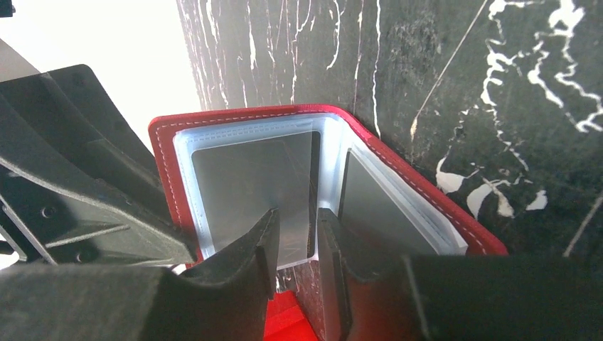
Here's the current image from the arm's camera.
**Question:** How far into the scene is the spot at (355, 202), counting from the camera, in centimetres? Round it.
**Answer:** about 13 centimetres

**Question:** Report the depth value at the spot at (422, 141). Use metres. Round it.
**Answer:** about 0.09 metres

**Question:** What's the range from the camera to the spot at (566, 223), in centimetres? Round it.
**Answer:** about 6 centimetres

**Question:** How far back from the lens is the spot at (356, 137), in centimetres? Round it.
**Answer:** about 12 centimetres

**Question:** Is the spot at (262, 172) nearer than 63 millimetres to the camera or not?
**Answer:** nope

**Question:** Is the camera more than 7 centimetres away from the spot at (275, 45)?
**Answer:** yep

